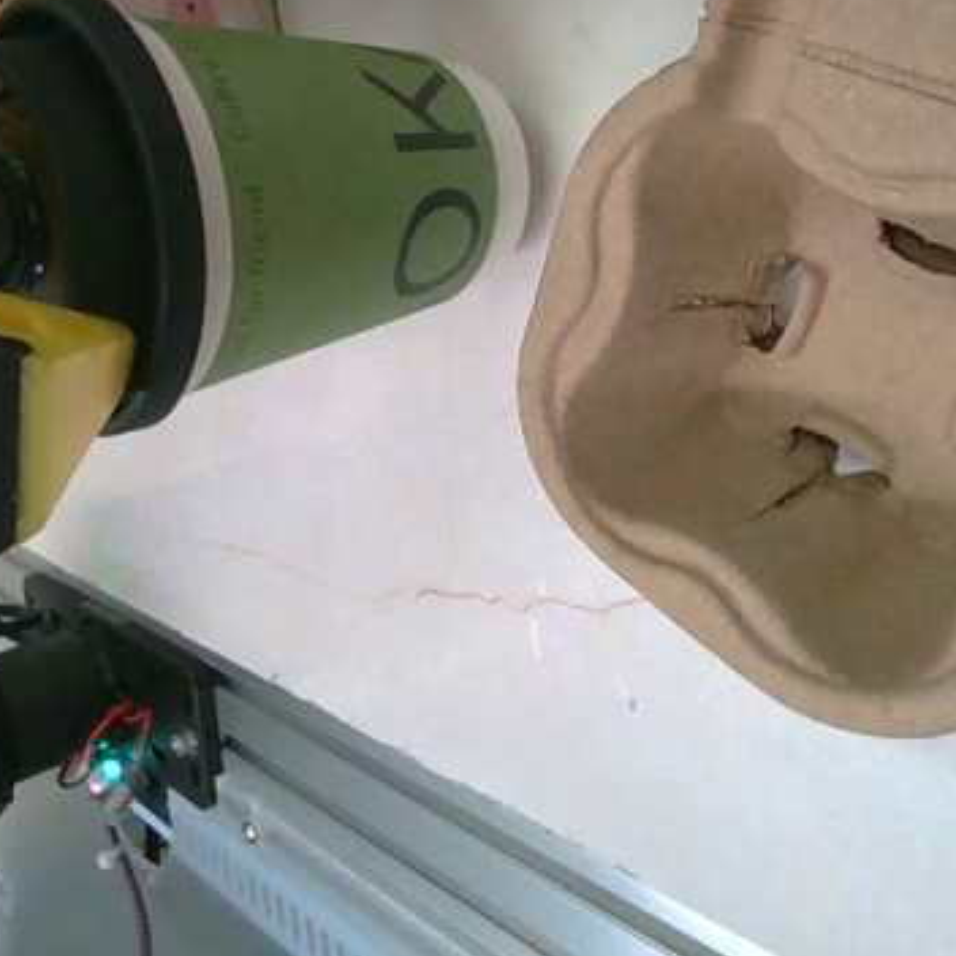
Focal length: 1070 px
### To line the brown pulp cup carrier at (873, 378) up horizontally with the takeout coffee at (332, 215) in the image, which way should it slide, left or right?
left

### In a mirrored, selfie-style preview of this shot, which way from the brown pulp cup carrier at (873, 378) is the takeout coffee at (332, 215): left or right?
right

